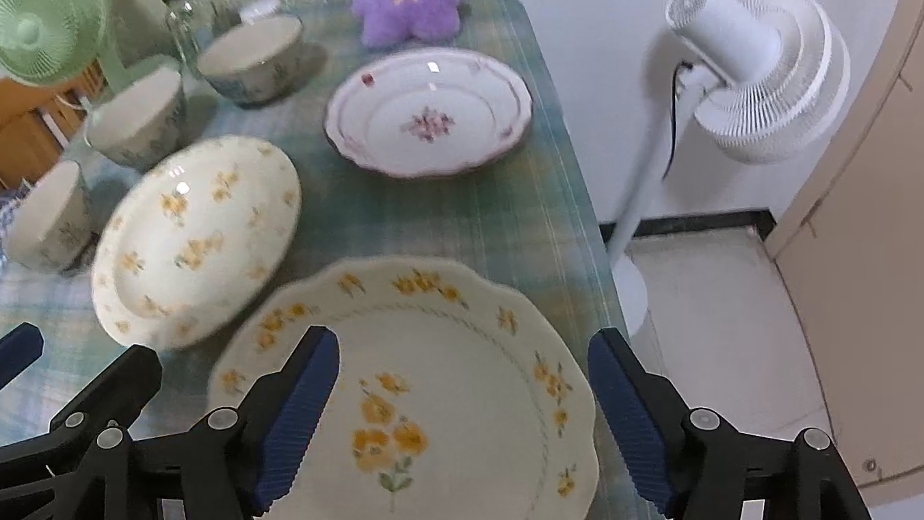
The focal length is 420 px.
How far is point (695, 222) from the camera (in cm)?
110.8
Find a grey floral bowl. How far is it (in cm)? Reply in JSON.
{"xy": [136, 130], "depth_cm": 30.7}
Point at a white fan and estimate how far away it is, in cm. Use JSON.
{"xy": [767, 87], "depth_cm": 43.6}
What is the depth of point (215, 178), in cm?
33.3
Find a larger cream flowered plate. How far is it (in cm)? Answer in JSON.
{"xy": [448, 479], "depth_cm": 19.7}
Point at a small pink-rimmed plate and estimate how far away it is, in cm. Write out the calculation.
Position in the image: (421, 111)
Edges: (325, 118), (531, 106)
Span in pixels = √((531 − 325)² + (118 − 106)²) = 206 px
Real span ≈ 17.6 cm
Distance = focal length × real span ÷ span in pixels = 420 × 17.6 ÷ 206 = 35.9 cm
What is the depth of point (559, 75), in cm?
69.9
